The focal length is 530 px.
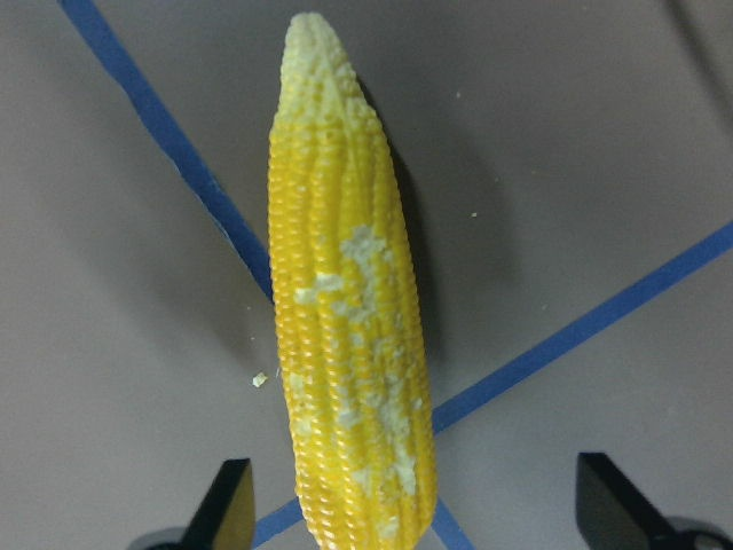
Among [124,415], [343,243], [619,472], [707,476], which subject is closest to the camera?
[619,472]

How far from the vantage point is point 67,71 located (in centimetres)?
18.8

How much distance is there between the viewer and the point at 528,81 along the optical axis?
0.648ft

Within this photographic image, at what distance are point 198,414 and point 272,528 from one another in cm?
6.0

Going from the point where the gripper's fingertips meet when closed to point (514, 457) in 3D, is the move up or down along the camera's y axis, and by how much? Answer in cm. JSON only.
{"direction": "down", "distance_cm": 2.0}

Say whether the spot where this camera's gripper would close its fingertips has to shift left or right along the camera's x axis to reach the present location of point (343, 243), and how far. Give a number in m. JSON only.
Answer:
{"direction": "left", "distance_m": 0.021}

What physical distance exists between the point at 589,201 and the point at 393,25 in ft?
0.327

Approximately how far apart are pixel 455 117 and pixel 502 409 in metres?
0.120

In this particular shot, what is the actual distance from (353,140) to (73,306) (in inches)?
5.03

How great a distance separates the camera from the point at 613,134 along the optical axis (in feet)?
0.666

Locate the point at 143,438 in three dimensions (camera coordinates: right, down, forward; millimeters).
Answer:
(-92, 65, 215)

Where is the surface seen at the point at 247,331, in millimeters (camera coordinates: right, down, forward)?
(-48, 21, 209)

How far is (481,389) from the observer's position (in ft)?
0.721

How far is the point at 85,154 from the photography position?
193 mm

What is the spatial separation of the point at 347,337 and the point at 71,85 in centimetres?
13.4

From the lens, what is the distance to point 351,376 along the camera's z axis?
0.538ft

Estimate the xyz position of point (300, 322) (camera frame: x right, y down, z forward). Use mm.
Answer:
(-22, 14, 166)

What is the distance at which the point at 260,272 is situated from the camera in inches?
8.08

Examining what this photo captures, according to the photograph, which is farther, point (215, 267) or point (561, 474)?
point (561, 474)

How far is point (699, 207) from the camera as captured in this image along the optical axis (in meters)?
0.210

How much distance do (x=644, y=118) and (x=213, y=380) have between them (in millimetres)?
196

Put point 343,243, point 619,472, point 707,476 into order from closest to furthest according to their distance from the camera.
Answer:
point 619,472, point 343,243, point 707,476

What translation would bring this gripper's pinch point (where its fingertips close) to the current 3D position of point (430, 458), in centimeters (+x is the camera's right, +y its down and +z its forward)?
(0.9, 0.6, 2.4)

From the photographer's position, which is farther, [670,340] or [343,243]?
[670,340]

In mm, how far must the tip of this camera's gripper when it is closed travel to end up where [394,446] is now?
13

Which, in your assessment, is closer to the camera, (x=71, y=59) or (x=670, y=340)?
(x=71, y=59)

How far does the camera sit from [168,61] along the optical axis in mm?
189
